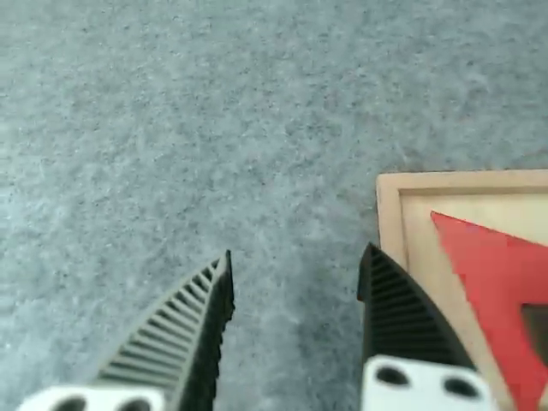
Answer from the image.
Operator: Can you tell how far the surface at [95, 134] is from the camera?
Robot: 24.7 cm
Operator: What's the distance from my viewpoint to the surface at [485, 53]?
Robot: 24.6 cm
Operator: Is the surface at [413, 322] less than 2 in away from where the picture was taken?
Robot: no
